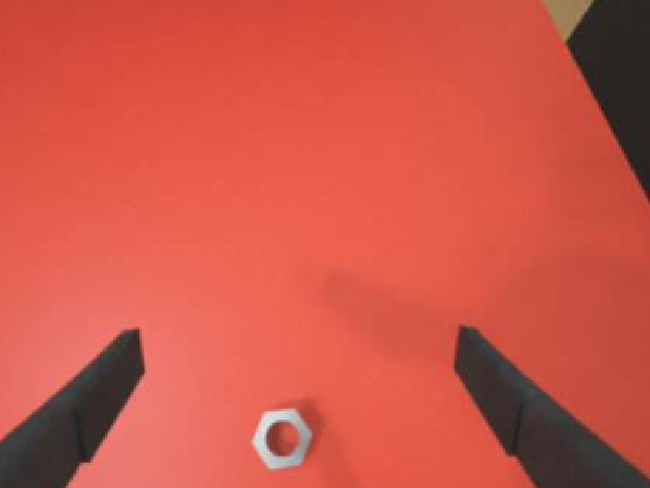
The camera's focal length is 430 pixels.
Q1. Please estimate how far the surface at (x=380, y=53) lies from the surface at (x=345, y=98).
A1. Best guess: 5.1 cm.

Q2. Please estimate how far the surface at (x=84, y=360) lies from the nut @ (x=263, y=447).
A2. Best guess: 11.0 cm.

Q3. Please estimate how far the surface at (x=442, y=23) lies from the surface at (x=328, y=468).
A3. Best guess: 32.6 cm.

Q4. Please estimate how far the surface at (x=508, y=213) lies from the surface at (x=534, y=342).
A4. Best guess: 8.2 cm.

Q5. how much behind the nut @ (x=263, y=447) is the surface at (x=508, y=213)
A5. The surface at (x=508, y=213) sits 7.4 cm further back.

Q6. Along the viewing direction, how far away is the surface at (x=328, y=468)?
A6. It's 21.6 cm away.

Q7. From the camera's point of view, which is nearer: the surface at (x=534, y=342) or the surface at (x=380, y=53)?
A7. The surface at (x=534, y=342) is nearer.

